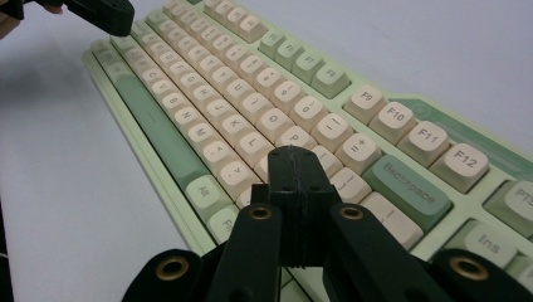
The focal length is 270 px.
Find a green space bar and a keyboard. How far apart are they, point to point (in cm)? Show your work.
Green space bar: at (185, 166), depth ≈ 15.2 cm
Keyboard: at (220, 91), depth ≈ 18.7 cm
Gap in the image plane ≈ 5.2 cm
Depth gap = 18.7 - 15.2 = 3.5 cm
Total distance = sqrt(gap in the image plane^2 + depth gap^2) = sqrt(5.2^2 + 3.5^2) = 6.3 cm
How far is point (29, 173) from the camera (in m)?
0.199
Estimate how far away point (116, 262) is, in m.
0.153
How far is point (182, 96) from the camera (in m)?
0.185
